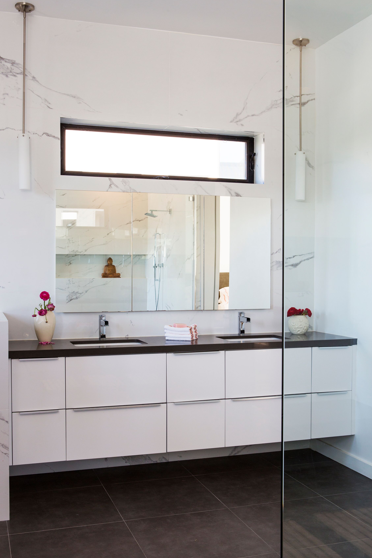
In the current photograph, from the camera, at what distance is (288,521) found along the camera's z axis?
135 centimetres

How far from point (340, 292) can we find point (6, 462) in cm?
217

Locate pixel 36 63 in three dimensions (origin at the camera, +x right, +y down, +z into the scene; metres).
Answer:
(-0.98, -1.42, 3.36)

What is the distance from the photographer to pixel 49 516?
2.68m

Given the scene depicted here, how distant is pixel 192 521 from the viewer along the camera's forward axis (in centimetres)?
262

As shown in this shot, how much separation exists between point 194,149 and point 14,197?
134 centimetres

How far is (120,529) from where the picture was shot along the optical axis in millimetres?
2527

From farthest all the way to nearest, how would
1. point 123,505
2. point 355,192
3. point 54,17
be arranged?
point 54,17, point 123,505, point 355,192

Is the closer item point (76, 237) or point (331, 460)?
point (331, 460)

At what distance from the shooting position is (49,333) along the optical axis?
3.23 m

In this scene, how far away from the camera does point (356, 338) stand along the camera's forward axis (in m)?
1.19

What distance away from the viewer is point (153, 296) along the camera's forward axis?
3625 mm

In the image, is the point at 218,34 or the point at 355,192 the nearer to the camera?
the point at 355,192

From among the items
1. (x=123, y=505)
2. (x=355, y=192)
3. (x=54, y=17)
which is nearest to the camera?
(x=355, y=192)

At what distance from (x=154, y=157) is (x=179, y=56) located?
2.43 feet

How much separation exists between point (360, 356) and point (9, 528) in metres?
2.16

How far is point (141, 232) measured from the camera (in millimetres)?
3600

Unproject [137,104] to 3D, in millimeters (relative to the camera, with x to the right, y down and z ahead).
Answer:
(-337, -1223, 3580)

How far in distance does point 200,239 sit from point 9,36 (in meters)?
1.84

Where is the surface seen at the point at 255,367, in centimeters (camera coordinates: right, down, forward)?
(46, 58, 333)

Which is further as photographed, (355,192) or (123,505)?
(123,505)

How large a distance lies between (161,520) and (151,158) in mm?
2372

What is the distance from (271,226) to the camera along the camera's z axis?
388 centimetres
